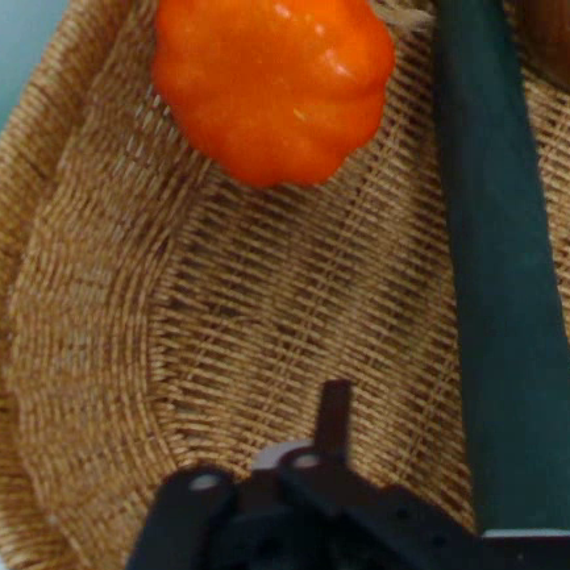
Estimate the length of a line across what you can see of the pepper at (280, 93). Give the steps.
Real size ≈ 7.8 cm
Edges: (158, 93), (385, 93)
Size in the image = 385 - 158 = 227 px
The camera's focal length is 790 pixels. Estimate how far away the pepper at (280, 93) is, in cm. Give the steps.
Depth = focal length · real size / size in the image = 790 · 7.8 / 227 = 27.1 cm
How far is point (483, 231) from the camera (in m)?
0.245
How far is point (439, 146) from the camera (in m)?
0.289
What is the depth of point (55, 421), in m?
0.283
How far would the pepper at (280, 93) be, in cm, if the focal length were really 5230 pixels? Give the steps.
Depth = focal length · real size / size in the image = 5230 · 7.8 / 227 = 179.7 cm
